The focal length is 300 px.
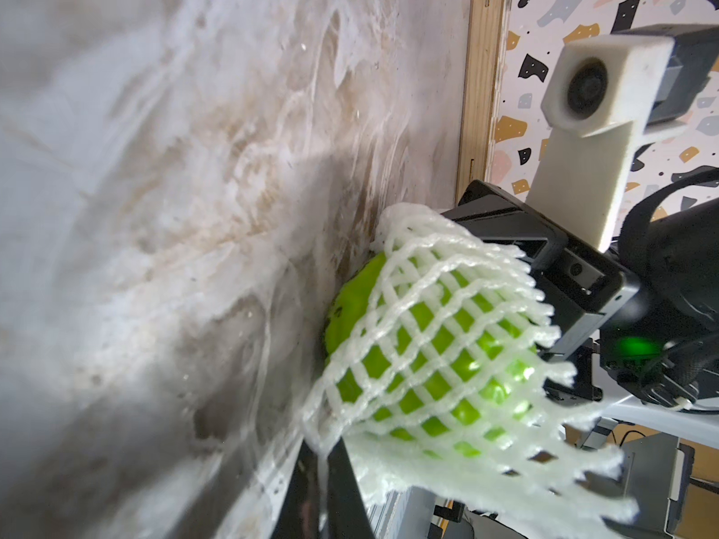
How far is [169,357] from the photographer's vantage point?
5.8 centimetres

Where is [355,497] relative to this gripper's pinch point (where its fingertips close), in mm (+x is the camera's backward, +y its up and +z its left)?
(27, 6, -9)

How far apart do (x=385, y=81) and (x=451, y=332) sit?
116mm

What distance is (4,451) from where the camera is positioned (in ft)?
0.119

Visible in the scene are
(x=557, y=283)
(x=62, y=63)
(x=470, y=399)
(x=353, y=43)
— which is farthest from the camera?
(x=557, y=283)

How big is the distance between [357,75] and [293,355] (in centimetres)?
10.2

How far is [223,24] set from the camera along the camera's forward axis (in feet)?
0.206

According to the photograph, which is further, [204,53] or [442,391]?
[442,391]

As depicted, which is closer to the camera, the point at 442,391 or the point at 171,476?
the point at 171,476

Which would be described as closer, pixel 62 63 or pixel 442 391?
pixel 62 63

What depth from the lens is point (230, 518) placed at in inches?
3.16

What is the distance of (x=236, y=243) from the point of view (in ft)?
0.236

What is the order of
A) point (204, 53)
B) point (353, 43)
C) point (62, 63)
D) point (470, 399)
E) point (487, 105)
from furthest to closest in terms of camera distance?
1. point (487, 105)
2. point (353, 43)
3. point (470, 399)
4. point (204, 53)
5. point (62, 63)

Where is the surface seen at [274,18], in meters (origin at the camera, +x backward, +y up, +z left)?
(-0.076, 0.059, 0.022)

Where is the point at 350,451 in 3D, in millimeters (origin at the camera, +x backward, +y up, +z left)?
(-93, -53, 3)

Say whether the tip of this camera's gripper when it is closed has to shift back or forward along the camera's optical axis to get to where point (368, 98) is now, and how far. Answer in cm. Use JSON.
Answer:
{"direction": "forward", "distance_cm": 3.9}

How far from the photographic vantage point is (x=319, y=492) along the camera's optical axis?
7.1 cm

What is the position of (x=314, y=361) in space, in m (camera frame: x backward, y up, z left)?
(-0.114, -0.033, 0.018)

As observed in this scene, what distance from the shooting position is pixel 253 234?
77 millimetres

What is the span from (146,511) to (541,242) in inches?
7.01

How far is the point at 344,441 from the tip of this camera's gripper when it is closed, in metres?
0.006

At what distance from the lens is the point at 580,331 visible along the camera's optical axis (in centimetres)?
16.3

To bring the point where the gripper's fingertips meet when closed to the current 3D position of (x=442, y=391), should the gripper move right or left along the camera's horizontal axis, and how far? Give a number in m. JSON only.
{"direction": "right", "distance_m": 0.034}

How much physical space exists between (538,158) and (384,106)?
520 millimetres

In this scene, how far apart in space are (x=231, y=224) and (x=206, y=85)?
2.7 cm

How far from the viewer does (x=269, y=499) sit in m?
0.098

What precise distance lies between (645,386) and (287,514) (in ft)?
0.895
